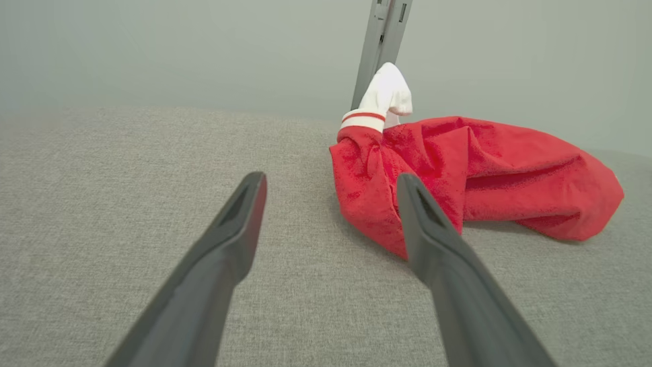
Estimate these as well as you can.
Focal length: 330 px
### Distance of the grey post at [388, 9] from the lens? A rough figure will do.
About 64 centimetres.

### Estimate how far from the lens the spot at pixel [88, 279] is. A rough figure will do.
About 20 centimetres.

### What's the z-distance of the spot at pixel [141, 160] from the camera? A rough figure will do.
About 30 centimetres.

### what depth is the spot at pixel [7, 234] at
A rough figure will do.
About 22 centimetres.

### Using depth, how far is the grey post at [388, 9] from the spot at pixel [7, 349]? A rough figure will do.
About 71 centimetres.

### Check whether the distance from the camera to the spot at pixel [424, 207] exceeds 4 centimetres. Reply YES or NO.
YES.

